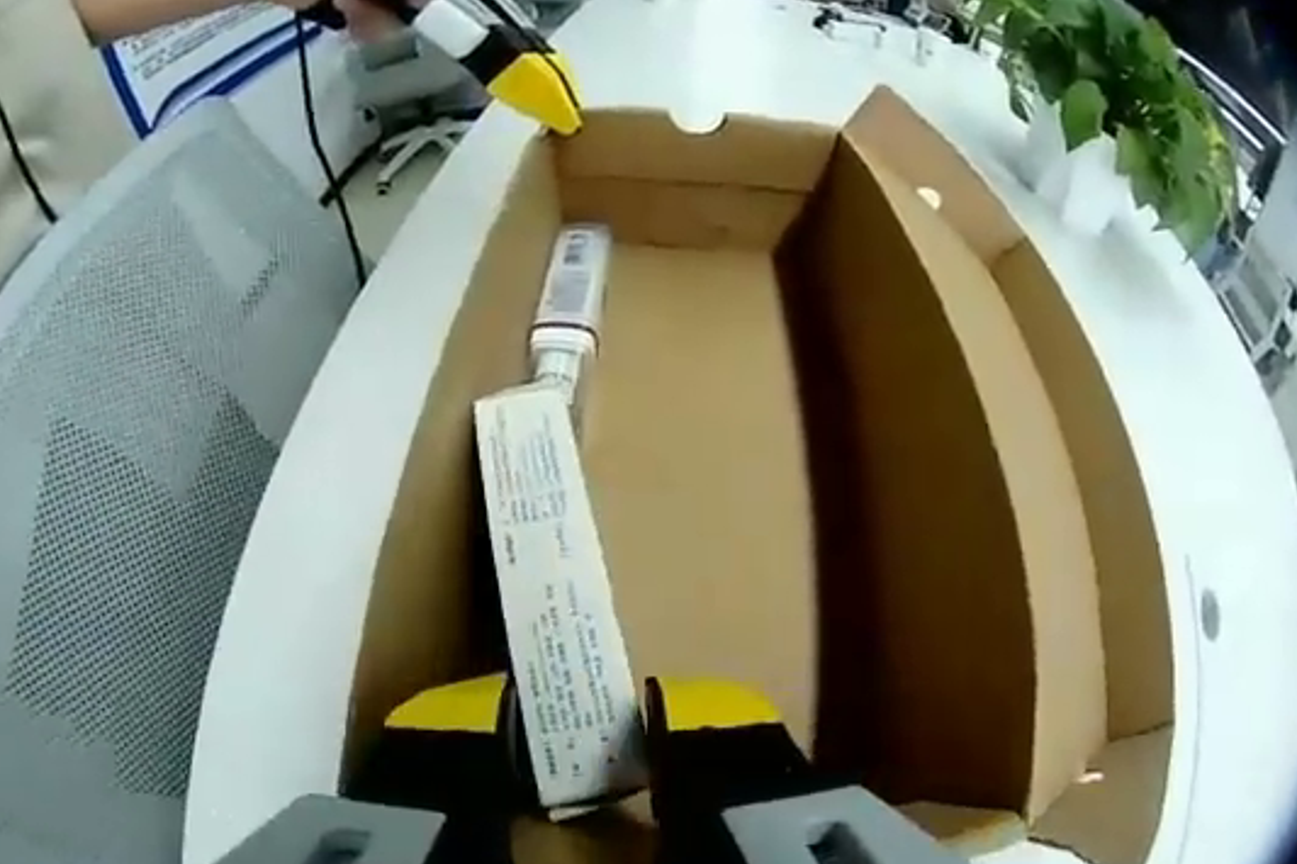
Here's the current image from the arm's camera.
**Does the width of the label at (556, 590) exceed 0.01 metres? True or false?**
True

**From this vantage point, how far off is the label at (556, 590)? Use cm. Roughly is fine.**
12

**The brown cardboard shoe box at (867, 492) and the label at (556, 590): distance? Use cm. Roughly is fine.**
13

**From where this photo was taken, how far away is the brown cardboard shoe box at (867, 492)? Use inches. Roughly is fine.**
7

